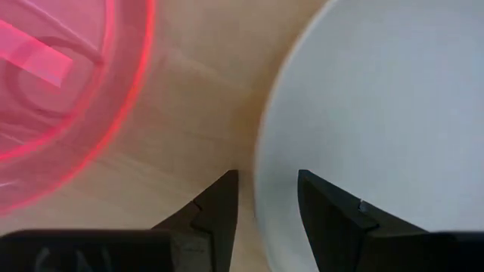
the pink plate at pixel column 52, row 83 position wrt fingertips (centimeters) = left 7 / up 4 / back 1
